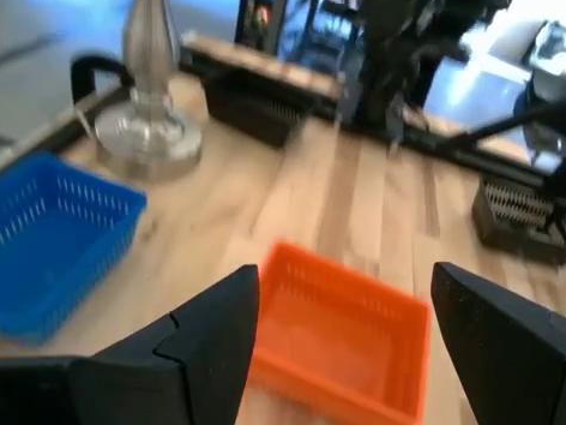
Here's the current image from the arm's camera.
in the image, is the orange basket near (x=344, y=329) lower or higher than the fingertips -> Lower
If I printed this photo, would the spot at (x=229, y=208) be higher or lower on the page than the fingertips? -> Higher
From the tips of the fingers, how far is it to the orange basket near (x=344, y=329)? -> About 29.1 centimetres
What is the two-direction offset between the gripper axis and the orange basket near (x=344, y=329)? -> Right by 2.4 centimetres / down by 18.3 centimetres
